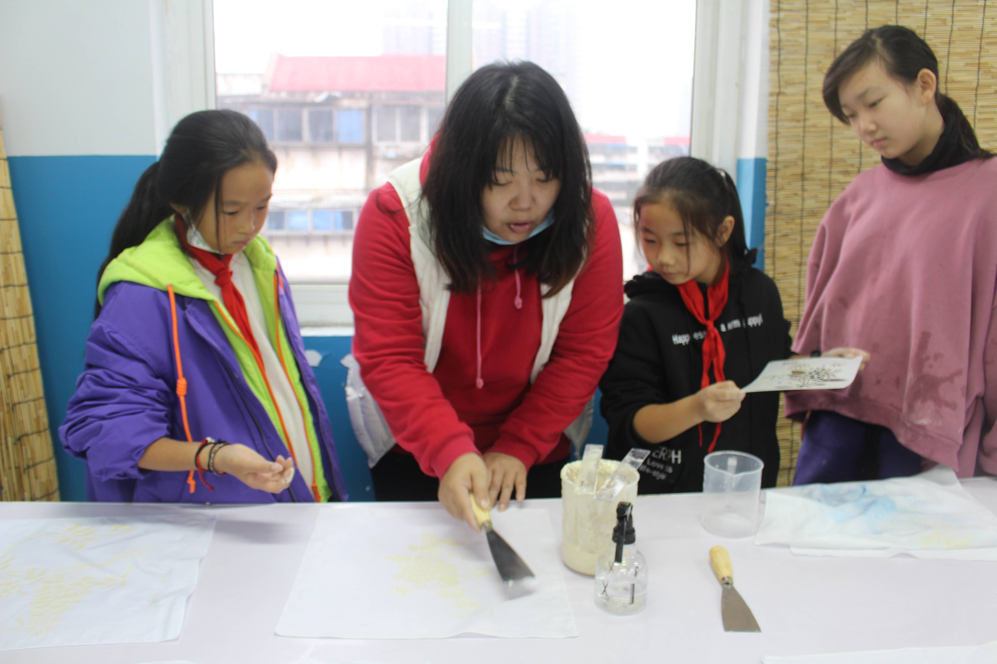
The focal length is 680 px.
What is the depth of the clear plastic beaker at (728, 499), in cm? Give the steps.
Endpoints: (731, 450), (731, 538)
Real span ≈ 13.5 cm
Span in pixels = 538 - 450 = 88 px
Distance = focal length × real span / span in pixels = 680 × 13.5 / 88 = 104.3 cm
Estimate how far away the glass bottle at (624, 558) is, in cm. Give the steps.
Endpoints: (621, 501), (620, 614)
Real span ≈ 14.0 cm
Span in pixels = √((621 - 620)² + (614 - 501)²) = 113 px
Distance = focal length × real span / span in pixels = 680 × 14.0 / 113 = 84.2 cm
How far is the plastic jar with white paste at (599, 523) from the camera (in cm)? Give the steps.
Endpoints: (582, 461), (582, 573)
Real span ≈ 15.0 cm
Span in pixels = 573 - 461 = 112 px
Distance = focal length × real span / span in pixels = 680 × 15.0 / 112 = 91.1 cm
